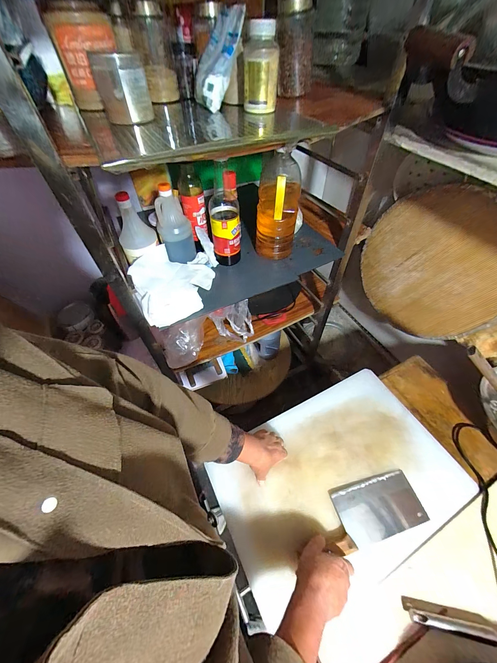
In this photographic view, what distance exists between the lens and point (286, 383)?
50.06 inches

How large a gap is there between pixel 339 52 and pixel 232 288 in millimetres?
729

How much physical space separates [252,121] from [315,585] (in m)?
0.840

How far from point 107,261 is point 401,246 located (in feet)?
2.748

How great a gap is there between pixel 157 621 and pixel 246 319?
0.791 m

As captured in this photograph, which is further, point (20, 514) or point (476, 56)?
point (476, 56)

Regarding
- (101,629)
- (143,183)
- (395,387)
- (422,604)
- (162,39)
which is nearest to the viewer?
(101,629)

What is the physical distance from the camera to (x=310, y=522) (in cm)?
50.6

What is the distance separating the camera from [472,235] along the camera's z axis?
634mm

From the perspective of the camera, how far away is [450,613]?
1.426 feet

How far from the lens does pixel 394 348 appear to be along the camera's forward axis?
1.186 m

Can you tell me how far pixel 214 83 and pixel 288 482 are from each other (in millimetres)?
829

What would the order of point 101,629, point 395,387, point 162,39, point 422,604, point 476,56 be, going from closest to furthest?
point 101,629 < point 476,56 < point 422,604 < point 162,39 < point 395,387

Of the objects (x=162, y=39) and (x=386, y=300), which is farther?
(x=386, y=300)

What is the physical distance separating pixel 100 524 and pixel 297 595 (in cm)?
35.9

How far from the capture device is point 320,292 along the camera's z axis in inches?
43.07

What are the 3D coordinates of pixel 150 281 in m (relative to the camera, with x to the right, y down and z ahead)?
(-0.238, -0.120, 0.599)

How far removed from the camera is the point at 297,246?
0.775 m

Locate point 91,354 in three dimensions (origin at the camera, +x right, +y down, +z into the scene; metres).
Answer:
(-0.184, 0.027, 0.289)

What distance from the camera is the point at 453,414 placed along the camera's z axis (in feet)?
2.193

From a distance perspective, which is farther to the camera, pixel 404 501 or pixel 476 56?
pixel 404 501

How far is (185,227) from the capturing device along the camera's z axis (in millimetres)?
620

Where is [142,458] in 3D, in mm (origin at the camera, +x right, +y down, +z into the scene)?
(-103, 124, 241)
